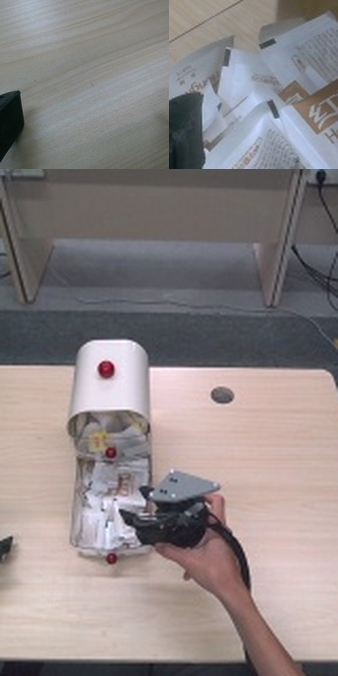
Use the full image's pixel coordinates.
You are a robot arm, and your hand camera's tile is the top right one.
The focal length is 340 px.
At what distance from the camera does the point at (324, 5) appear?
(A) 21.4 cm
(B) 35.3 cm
A
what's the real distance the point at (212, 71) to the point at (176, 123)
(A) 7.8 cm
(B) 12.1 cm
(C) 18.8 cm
B
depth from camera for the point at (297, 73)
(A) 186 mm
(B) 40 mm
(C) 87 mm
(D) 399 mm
A
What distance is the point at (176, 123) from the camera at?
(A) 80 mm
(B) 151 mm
A
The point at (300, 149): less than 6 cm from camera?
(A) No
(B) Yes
A
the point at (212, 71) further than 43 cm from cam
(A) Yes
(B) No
B
